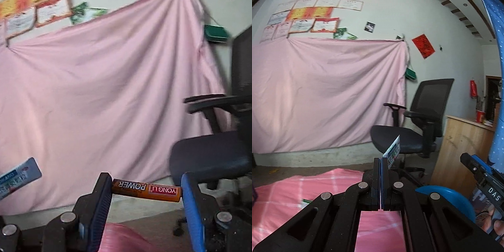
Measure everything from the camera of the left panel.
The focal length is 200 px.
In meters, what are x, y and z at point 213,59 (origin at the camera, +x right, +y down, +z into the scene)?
(0.506, -0.396, 1.060)

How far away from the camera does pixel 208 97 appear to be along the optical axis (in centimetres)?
95.1

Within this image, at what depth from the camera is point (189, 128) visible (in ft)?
3.716

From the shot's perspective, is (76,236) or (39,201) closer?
(76,236)

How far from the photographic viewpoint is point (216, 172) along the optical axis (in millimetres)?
553

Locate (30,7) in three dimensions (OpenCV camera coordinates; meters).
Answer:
(-0.714, -0.857, 1.163)

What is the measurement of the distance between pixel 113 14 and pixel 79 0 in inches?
11.12

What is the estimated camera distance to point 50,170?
1199 mm

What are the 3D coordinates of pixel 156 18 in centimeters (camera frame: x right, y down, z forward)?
(17.7, -66.6, 110.4)

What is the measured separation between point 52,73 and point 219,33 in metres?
1.056

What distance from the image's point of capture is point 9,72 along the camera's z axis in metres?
1.174

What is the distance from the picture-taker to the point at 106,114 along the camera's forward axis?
117.5cm

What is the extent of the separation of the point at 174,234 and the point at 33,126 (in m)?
1.059

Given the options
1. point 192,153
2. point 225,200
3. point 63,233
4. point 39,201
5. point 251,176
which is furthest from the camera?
point 39,201

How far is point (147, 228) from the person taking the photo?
3.610 ft

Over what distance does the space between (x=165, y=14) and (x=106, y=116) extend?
2.394 ft

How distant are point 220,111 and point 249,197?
1.941 ft

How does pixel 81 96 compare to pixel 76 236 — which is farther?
pixel 81 96

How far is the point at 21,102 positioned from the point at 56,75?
29.9 cm

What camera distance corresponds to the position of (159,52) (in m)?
1.127

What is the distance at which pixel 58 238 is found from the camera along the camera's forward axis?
6.4 cm

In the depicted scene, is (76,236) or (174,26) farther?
(174,26)

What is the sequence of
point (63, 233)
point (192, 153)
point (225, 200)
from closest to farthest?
point (63, 233) < point (192, 153) < point (225, 200)
